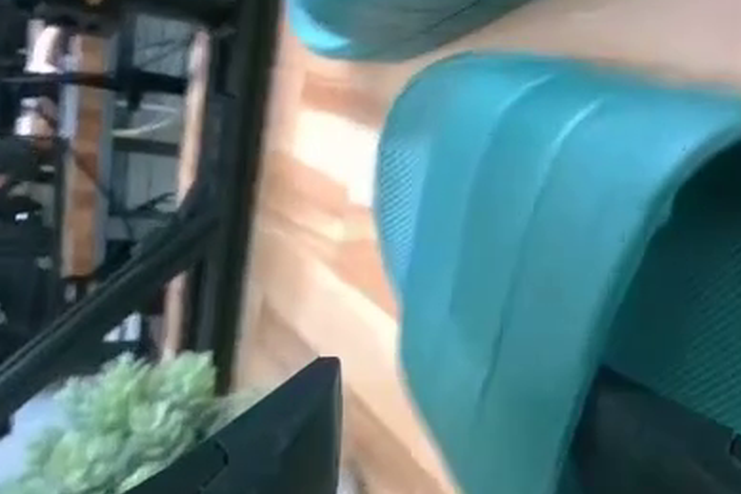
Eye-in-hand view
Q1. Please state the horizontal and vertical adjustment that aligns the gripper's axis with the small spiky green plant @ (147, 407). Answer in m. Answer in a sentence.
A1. The alignment correction needed for the small spiky green plant @ (147, 407) in gripper coordinates is 0.100 meters left and 0.062 meters down.

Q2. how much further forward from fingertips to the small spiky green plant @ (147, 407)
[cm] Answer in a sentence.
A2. The along-axis distance from the fingertips to the small spiky green plant @ (147, 407) works out to 8.8 centimeters.

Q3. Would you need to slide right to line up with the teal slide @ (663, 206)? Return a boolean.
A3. True

